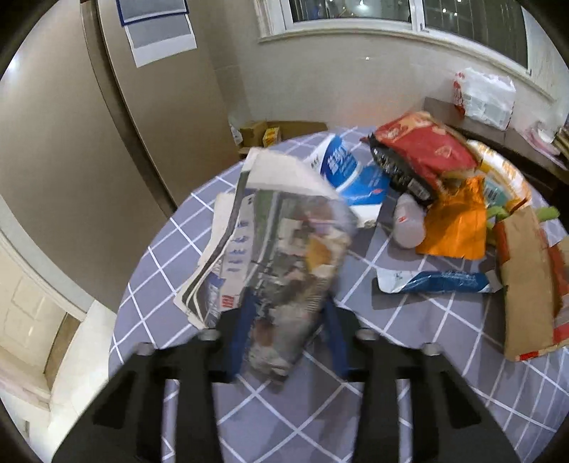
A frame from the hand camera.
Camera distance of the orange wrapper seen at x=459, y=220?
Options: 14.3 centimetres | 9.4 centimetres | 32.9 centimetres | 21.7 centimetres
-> 14.3 centimetres
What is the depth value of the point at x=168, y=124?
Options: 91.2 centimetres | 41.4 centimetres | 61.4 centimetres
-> 61.4 centimetres
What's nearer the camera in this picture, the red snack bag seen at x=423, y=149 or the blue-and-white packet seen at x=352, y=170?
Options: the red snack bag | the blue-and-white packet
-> the red snack bag
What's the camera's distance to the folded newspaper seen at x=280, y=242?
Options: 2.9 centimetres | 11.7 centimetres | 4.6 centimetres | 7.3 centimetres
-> 11.7 centimetres
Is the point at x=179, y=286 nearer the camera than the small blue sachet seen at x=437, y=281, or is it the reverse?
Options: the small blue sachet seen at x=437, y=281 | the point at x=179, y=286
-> the small blue sachet seen at x=437, y=281
